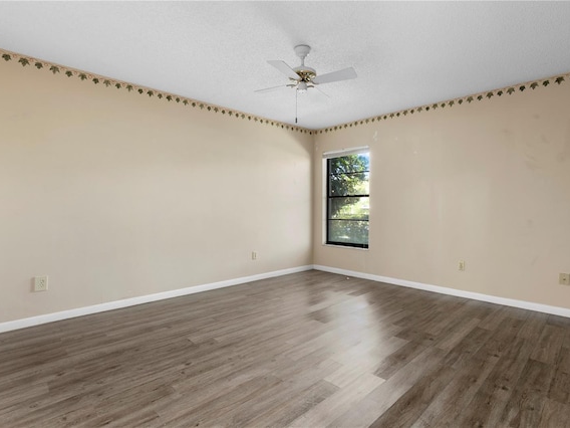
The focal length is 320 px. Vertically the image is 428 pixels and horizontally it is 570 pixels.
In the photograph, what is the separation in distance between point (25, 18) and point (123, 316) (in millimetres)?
2690

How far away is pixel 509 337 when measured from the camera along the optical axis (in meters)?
2.77

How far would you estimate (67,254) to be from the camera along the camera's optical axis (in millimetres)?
3331

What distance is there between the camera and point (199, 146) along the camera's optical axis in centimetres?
435

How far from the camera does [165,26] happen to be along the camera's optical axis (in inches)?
98.8

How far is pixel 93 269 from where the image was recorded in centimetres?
349

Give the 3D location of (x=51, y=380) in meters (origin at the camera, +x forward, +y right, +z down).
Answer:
(2.15, -1.53, 1.09)

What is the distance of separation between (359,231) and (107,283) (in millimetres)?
3655

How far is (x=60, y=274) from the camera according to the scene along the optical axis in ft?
10.8

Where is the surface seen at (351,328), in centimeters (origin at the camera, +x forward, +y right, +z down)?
(302, 63, 107)

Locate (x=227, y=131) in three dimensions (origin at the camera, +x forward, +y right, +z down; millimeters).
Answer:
(4652, -823, -1187)

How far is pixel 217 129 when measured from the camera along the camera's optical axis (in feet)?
14.9

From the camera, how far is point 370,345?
264cm

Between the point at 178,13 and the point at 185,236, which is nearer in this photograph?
the point at 178,13

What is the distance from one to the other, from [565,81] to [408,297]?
2.86m

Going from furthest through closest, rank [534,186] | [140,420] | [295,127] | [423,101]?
[295,127], [423,101], [534,186], [140,420]

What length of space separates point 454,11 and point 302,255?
421cm

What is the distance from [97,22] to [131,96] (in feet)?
4.36

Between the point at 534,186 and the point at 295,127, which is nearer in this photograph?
the point at 534,186

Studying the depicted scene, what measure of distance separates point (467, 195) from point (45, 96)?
4.77m

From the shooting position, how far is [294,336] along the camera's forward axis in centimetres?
285

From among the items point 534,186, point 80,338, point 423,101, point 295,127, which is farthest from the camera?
point 295,127

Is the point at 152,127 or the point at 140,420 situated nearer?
the point at 140,420
